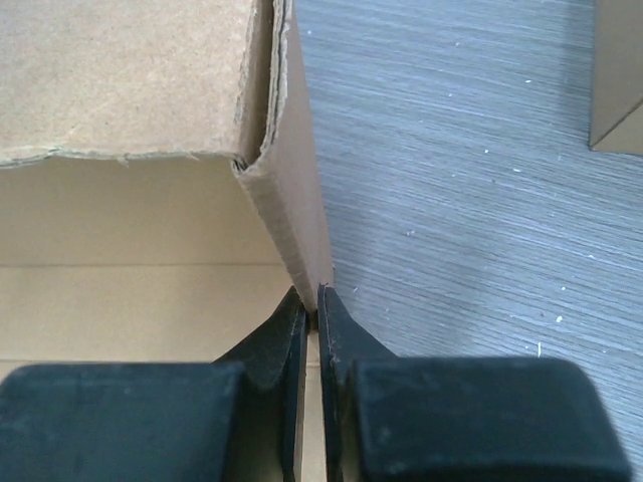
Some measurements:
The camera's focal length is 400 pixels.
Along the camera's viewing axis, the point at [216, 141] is 2.7 inches out.
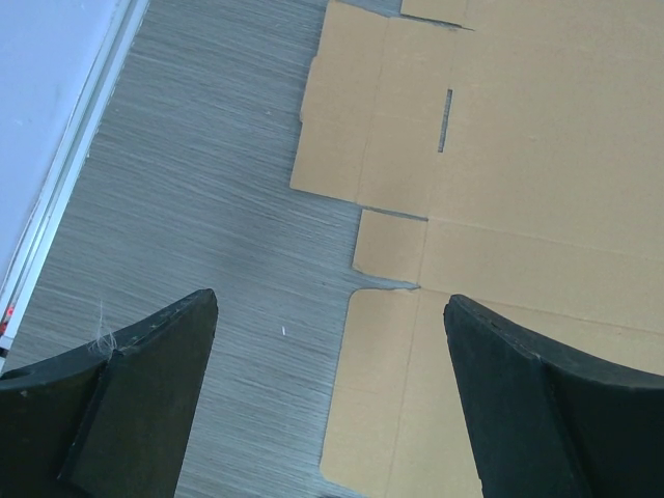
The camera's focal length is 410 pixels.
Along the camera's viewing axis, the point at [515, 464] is 3.6 inches out.
